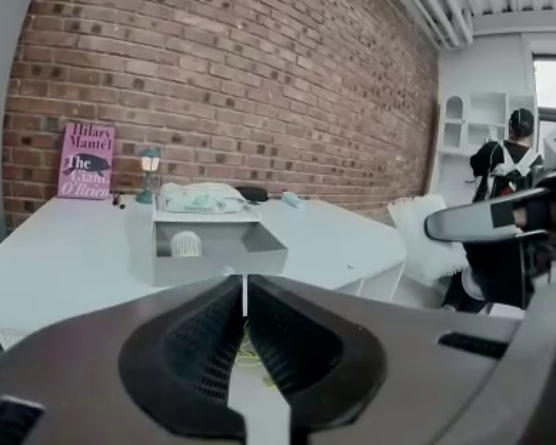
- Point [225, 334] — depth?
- 98 millimeters
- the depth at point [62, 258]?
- 277 millimeters
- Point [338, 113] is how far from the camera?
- 1143 millimeters
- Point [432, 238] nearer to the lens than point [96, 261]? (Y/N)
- Y
